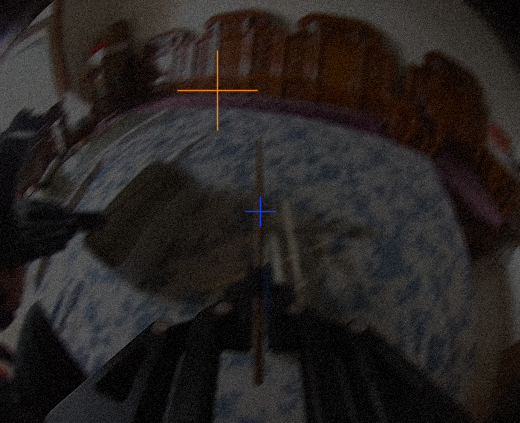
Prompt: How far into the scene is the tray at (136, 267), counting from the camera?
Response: ~21.6cm

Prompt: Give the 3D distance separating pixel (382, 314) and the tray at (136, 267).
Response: ~32.1cm

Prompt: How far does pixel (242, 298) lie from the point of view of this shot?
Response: ~8.8cm

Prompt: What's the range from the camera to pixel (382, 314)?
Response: ~20.2cm

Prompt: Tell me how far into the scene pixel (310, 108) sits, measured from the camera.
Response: ~95.4cm

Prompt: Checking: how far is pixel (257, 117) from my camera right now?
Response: ~58.2cm

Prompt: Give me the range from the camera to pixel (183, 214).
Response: ~29.6cm

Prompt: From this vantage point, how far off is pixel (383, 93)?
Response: ~83.6cm

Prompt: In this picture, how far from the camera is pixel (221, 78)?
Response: ~114.6cm

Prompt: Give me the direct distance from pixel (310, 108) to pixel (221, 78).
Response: ~69.6cm

